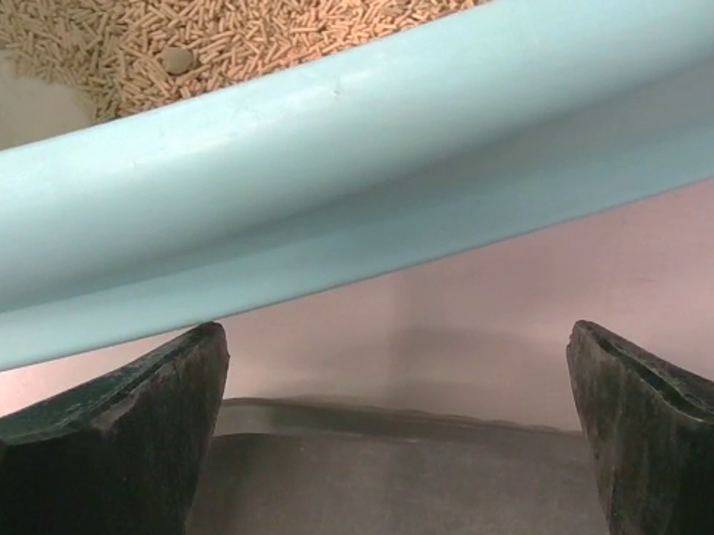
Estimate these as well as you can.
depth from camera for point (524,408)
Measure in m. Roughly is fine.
0.24
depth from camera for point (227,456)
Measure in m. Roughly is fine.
0.23
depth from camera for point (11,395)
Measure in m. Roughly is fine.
0.22
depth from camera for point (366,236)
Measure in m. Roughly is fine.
0.12
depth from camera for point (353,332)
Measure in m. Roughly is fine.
0.23
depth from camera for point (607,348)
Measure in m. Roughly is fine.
0.12
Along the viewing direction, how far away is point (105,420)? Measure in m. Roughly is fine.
0.09
